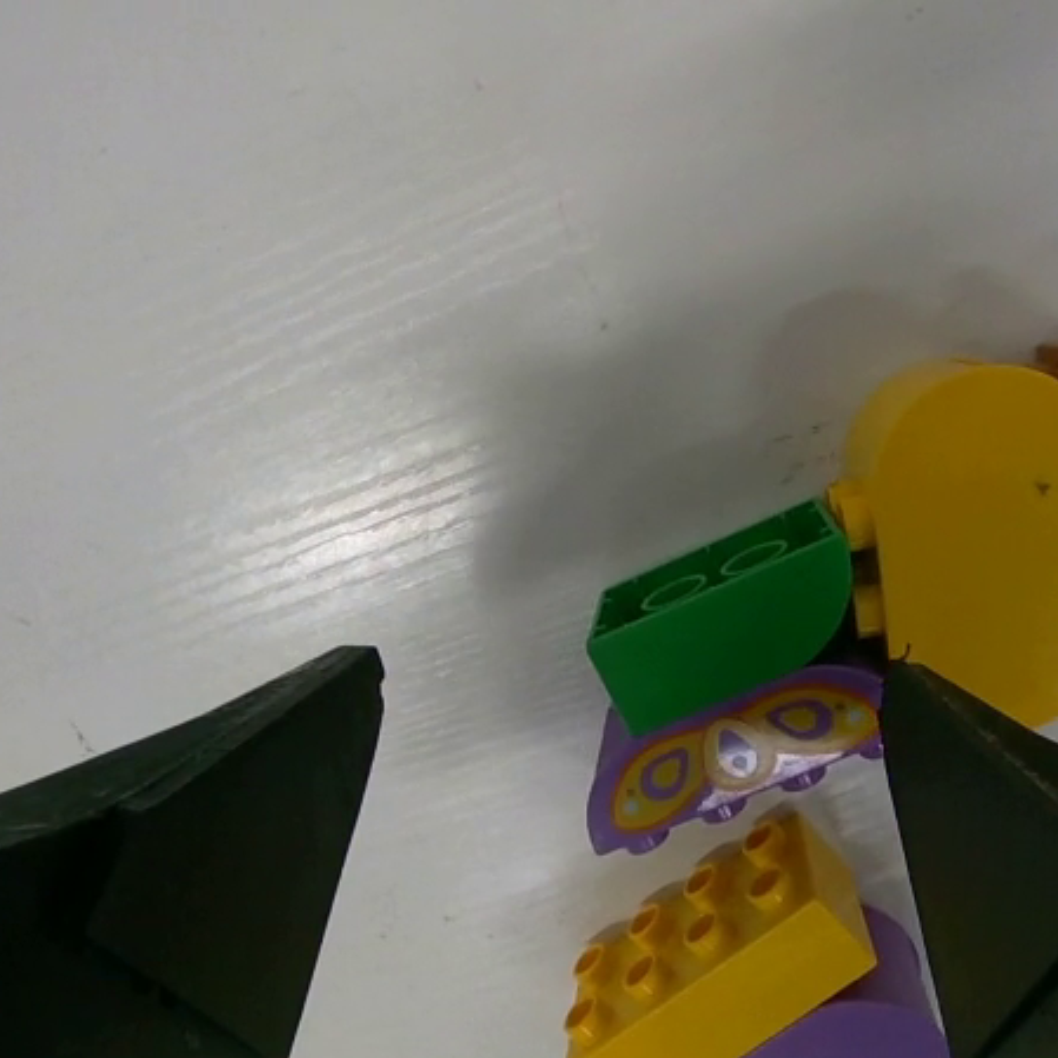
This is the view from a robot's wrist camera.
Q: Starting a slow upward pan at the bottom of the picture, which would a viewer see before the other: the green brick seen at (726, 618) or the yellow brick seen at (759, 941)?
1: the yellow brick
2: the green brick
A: 1
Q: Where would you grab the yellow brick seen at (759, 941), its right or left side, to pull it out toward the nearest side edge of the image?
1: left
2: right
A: 2
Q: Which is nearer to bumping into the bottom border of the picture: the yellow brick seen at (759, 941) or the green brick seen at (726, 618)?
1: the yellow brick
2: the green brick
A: 1
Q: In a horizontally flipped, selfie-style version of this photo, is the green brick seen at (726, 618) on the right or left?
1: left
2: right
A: 1
